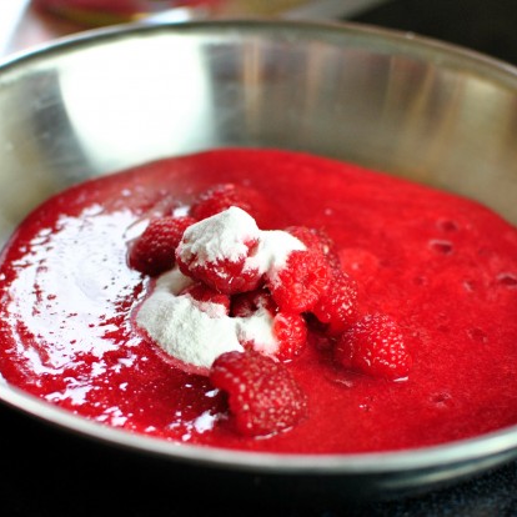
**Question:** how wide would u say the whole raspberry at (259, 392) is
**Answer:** It's about 1.7 cm across.

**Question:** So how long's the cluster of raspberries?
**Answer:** close to 7.1 cm

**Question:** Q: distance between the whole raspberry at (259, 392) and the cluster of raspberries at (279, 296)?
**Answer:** Around 3.2 cm.

